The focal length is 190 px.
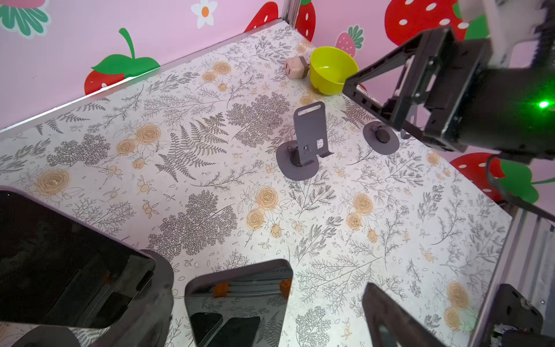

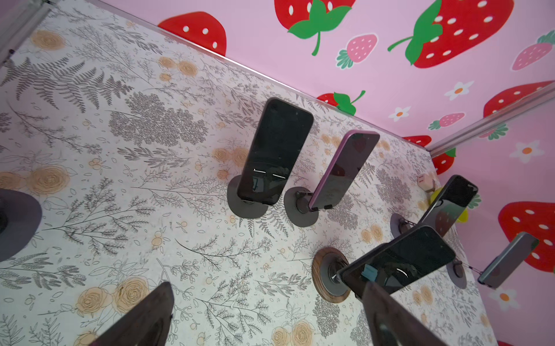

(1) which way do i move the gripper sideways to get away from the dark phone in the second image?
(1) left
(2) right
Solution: (1)
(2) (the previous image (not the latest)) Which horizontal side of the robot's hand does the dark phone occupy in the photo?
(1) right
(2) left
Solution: (2)
